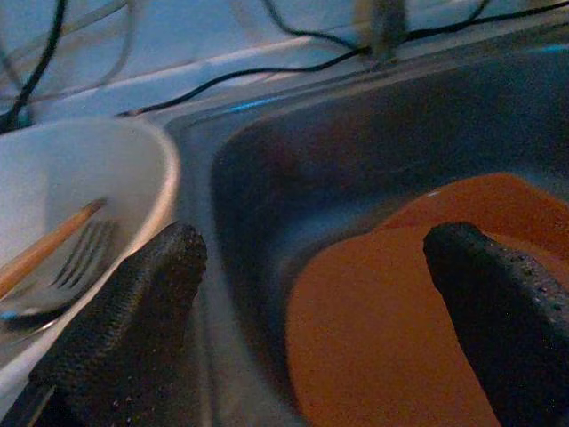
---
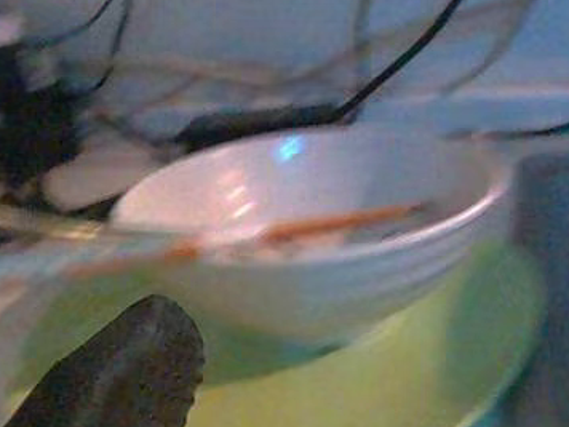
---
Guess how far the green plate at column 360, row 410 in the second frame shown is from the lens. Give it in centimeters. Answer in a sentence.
The camera is 23.5 cm from the green plate at column 360, row 410 in the second frame shown.
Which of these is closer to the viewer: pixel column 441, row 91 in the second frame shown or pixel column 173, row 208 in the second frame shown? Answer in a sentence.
It's pixel column 173, row 208 in the second frame shown.
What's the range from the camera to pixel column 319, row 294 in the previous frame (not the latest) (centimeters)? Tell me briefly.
Looks like 32.2 cm.
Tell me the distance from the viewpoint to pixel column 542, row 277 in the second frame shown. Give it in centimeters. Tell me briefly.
About 31.7 cm.
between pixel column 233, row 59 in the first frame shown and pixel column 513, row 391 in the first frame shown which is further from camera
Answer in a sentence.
It's pixel column 233, row 59 in the first frame shown.
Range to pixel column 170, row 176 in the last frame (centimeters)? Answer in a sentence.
It's roughly 31.4 cm from the lens.
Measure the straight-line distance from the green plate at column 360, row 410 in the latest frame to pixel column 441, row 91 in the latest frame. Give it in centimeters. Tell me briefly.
About 35.5 cm apart.
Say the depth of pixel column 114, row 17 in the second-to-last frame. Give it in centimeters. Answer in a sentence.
I'd say 34.4 cm.
